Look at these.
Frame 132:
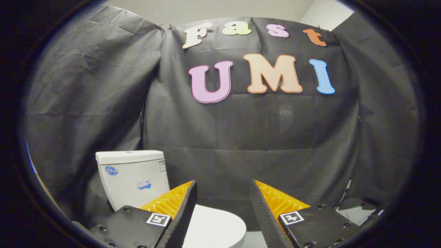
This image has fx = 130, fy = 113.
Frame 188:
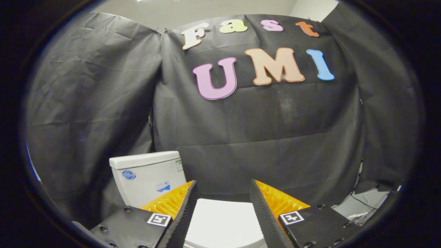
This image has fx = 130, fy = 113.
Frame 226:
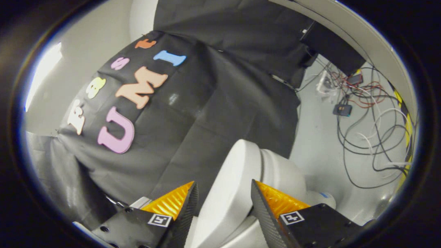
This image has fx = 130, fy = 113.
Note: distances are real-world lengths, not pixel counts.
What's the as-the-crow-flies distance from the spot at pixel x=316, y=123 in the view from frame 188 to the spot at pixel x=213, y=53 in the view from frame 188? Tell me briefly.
approx 90.1 centimeters
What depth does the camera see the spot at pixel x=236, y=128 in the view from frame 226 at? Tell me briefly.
Close to 91.8 centimeters.
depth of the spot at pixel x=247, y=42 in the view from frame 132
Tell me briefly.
Looks like 78.6 centimeters.
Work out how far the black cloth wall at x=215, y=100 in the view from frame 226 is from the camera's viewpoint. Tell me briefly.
Its depth is about 98.4 centimeters.
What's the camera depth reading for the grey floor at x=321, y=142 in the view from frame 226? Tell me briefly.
I'd estimate 62.5 centimeters.
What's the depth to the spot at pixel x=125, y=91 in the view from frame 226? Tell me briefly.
Around 83.1 centimeters.
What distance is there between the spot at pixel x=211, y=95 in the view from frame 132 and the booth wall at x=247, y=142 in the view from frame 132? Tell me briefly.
Roughly 40.7 centimeters.
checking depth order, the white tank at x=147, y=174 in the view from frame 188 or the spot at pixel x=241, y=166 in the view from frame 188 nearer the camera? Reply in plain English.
Should be the white tank at x=147, y=174 in the view from frame 188.
